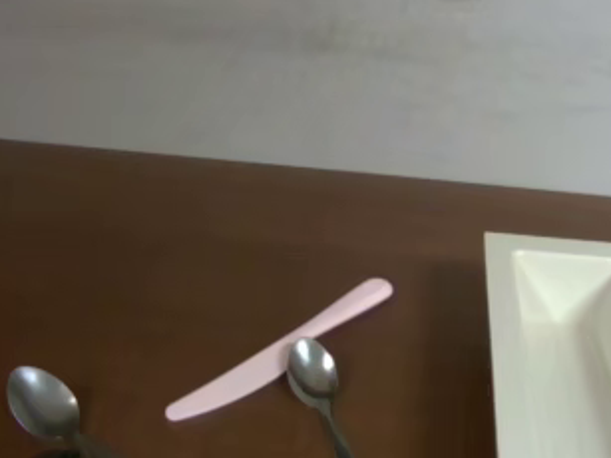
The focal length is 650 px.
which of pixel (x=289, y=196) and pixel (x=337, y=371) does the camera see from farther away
Pixel (x=289, y=196) is more distant.

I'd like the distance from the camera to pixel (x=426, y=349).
Somewhere near 15.3 inches.

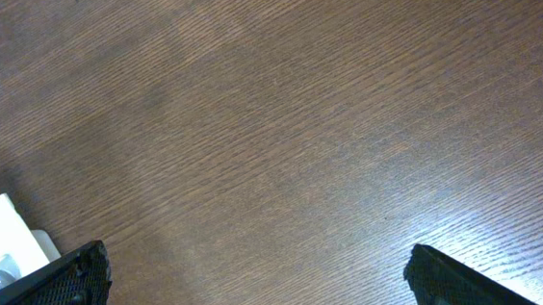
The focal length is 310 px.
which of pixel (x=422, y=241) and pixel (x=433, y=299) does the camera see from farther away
Pixel (x=422, y=241) is more distant.

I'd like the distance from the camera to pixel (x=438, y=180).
Somewhere near 9.8 inches.

